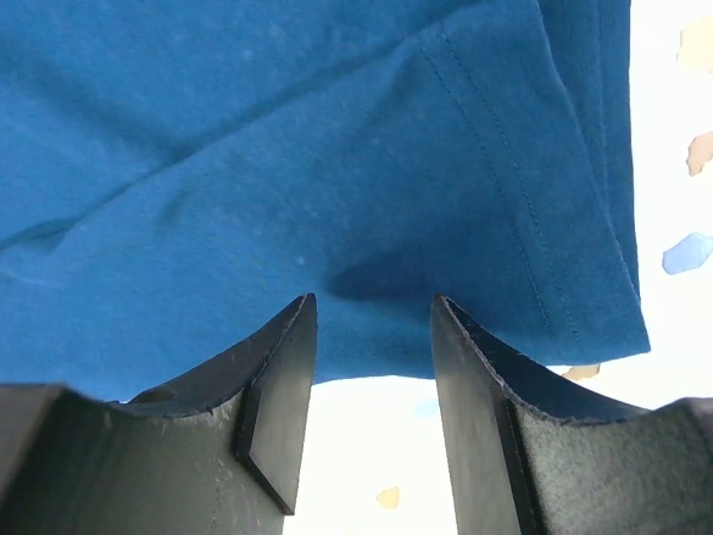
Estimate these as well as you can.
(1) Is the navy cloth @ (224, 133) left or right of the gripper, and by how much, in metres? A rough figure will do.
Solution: 0.05 m left
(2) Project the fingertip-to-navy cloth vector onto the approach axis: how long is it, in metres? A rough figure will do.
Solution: 0.04 m
